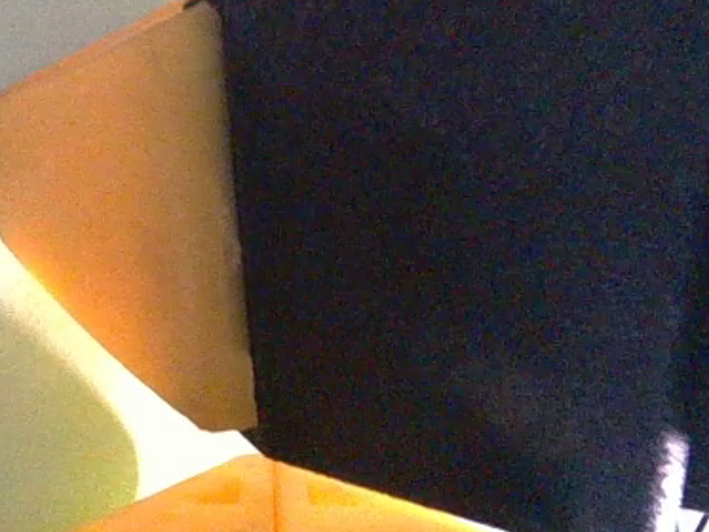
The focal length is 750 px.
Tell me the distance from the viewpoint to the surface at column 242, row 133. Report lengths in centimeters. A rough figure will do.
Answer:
5 cm.
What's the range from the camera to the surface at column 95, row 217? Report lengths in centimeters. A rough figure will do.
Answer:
6 cm.
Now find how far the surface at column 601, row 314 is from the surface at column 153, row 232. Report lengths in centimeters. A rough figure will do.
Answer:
3 cm.
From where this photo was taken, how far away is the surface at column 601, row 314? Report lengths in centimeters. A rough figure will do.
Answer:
5 cm.
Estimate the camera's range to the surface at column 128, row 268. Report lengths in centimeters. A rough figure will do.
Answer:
6 cm.
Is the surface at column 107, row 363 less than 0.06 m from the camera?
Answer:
No.
